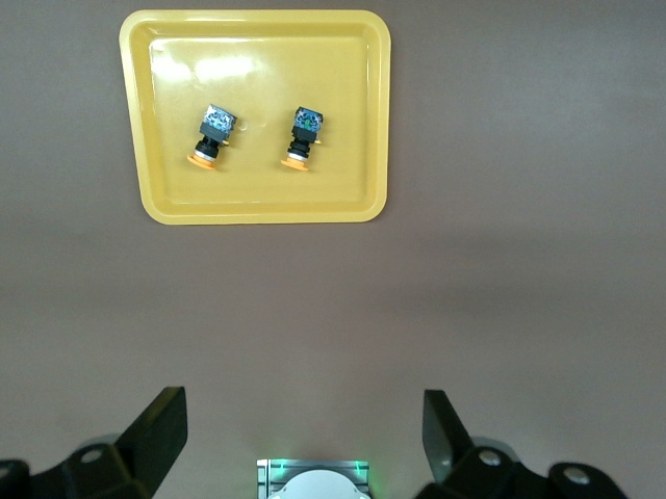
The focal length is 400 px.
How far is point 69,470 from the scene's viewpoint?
0.100 metres

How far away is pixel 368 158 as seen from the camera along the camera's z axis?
22.05 inches

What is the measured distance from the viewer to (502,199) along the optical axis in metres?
0.585

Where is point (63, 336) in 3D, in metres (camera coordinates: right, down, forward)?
(-0.426, 0.134, 0.625)

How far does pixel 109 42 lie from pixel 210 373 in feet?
1.629

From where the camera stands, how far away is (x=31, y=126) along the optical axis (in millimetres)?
542

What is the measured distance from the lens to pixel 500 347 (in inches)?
25.61

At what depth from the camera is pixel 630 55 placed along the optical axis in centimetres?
53.7

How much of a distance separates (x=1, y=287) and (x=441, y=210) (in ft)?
2.192

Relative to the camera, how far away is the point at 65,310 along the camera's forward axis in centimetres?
61.3

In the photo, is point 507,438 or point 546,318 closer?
point 546,318

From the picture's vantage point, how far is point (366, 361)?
0.651 metres

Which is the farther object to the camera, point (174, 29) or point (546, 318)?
point (546, 318)

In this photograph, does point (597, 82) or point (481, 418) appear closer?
point (597, 82)

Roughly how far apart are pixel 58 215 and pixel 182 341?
0.257m

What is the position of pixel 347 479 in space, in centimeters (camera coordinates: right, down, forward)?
(2.0, 40.4, 70.5)

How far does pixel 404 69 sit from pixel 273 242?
0.988ft
